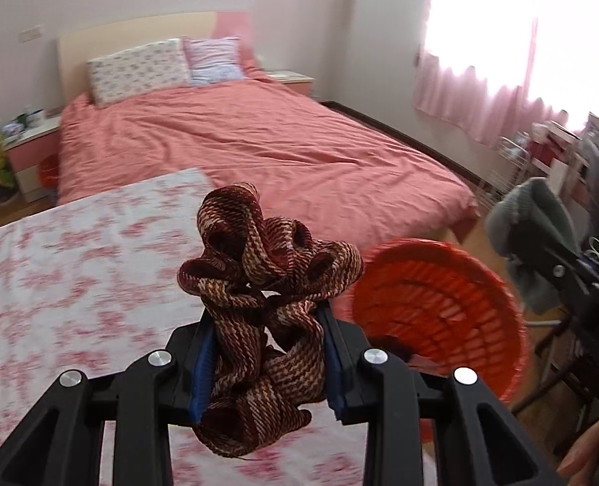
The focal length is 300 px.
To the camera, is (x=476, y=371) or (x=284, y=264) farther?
(x=476, y=371)

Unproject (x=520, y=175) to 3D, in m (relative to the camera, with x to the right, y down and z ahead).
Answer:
(1.472, -0.410, 1.582)

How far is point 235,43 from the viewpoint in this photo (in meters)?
1.943

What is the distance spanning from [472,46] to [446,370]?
2380 mm

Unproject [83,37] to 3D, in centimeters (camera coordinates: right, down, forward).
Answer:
(-137.6, -133.7, 125.9)

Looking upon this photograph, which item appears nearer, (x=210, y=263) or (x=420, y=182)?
(x=210, y=263)

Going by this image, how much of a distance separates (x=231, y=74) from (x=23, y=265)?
6.720 feet

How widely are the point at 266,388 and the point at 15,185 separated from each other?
7.730 ft

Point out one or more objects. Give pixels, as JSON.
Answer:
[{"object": "ribbon bow", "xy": [265, 298]}]

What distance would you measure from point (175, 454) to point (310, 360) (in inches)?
7.41

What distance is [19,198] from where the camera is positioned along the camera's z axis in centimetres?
144.1

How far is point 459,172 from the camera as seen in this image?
2299 mm

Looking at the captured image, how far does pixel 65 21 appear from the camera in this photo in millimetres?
1141

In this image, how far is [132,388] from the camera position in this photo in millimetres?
60

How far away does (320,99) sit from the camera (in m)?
3.011

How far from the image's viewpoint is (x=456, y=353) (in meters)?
0.441

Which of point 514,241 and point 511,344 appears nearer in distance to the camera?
point 514,241

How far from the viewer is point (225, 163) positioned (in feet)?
3.394
